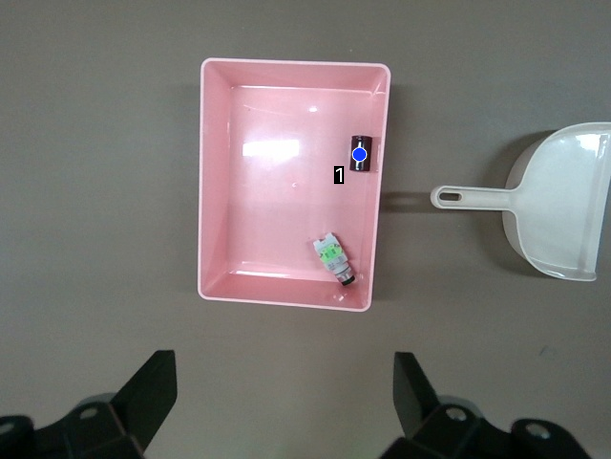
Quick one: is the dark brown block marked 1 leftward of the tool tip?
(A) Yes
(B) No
B
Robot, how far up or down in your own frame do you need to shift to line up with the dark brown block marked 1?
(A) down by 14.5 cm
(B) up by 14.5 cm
B
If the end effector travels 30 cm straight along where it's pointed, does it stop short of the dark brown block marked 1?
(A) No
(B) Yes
B
